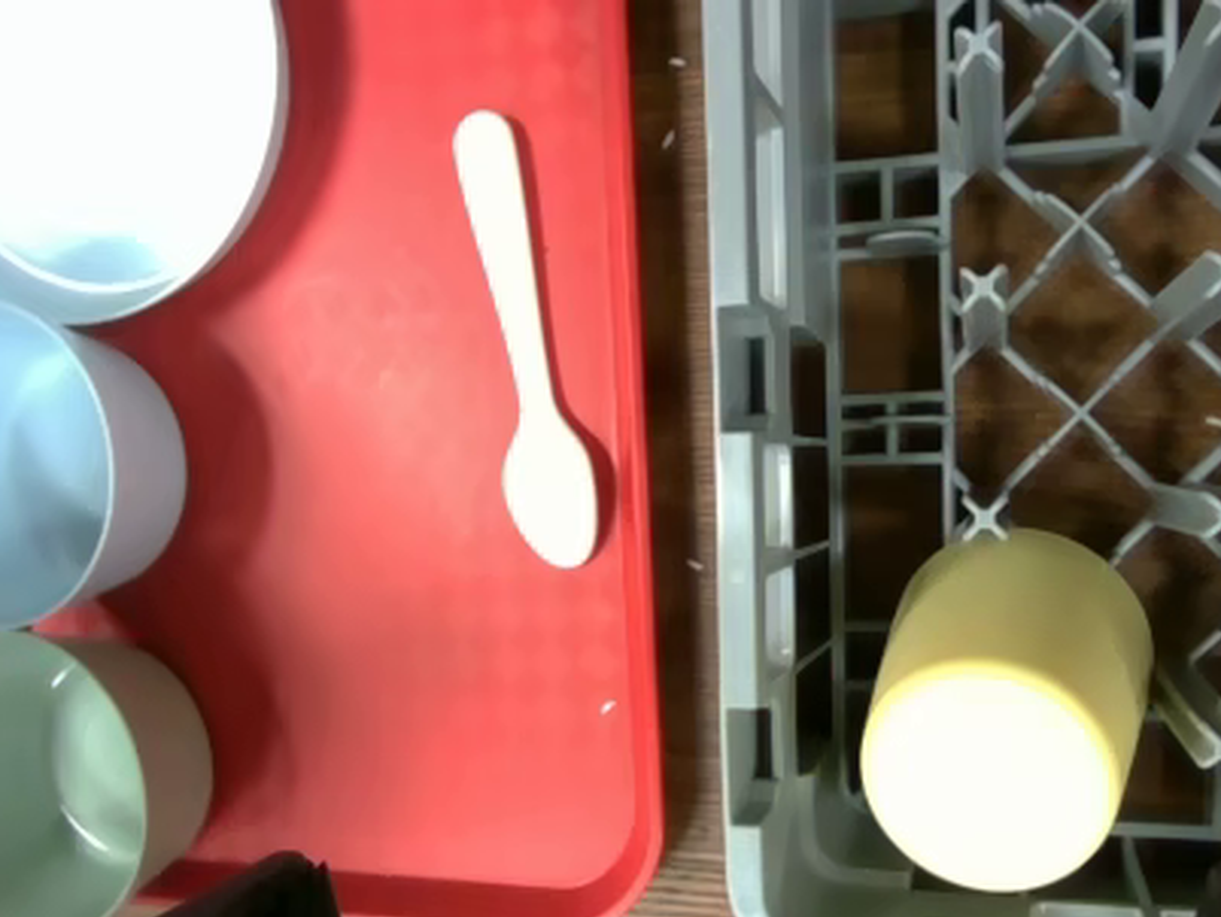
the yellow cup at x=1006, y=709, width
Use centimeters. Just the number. 5.8
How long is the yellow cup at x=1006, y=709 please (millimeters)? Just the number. 86
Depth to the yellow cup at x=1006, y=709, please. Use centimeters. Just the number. 21.2
